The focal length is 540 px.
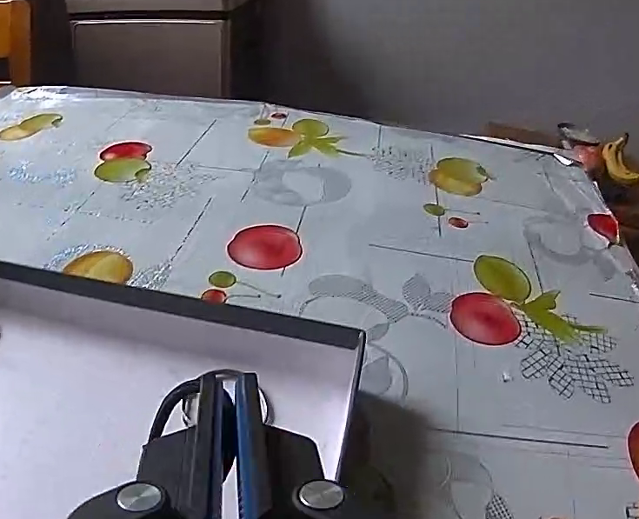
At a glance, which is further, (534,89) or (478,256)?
(534,89)

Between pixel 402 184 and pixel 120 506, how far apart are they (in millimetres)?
451

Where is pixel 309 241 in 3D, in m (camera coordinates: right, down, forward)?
(-0.008, -0.014, 0.404)

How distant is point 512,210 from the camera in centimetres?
47.5

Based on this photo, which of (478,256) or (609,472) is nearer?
(609,472)

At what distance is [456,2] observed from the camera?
4.092 feet

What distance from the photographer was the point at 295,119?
608 millimetres

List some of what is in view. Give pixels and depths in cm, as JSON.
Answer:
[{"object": "fruit-print cloth", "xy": [403, 231], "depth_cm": 42.8}]

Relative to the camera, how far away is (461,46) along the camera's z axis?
1.31m

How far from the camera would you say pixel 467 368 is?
0.31 meters

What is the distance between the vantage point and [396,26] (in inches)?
51.56

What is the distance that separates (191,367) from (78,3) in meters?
1.09

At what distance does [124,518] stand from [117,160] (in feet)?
1.57

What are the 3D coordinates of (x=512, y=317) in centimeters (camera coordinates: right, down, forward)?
(13.5, 3.9, 35.2)

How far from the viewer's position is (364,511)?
7.5 centimetres

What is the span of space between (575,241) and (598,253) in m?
0.03

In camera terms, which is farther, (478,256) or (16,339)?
(478,256)

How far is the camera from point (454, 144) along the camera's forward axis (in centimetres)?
58.7
